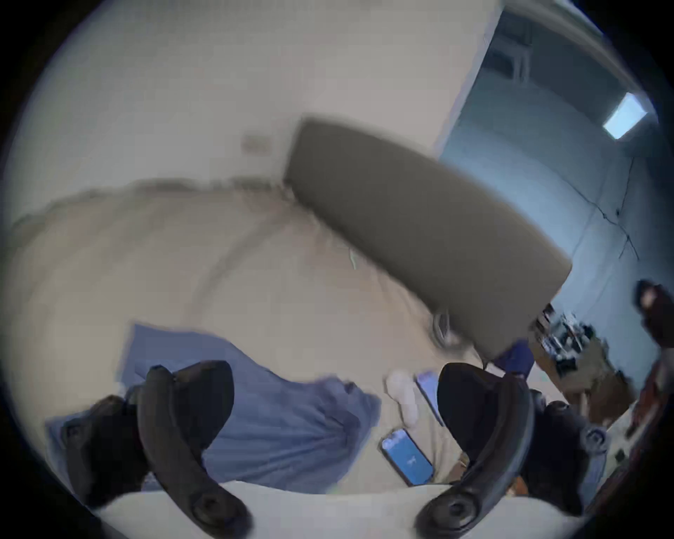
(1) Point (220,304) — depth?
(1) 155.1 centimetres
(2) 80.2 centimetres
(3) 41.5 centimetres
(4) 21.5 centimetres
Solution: (3) 41.5 centimetres
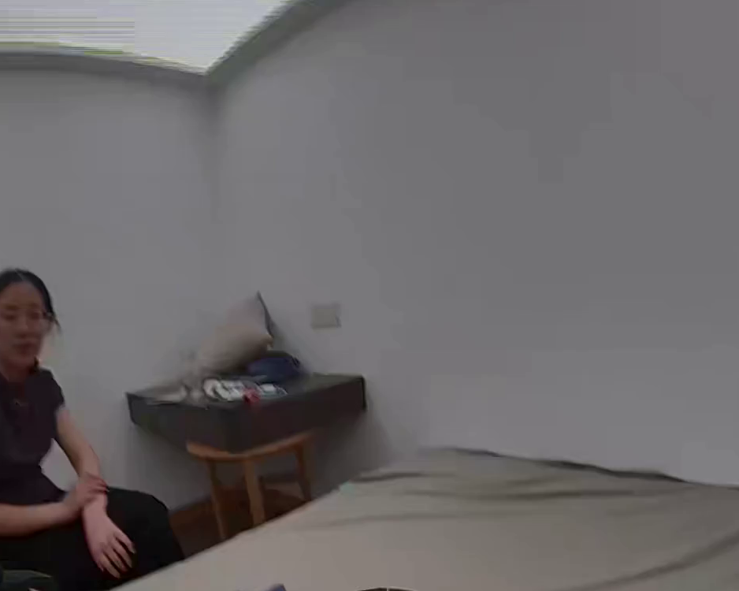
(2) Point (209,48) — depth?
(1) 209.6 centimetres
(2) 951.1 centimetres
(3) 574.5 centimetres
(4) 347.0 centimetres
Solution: (1) 209.6 centimetres
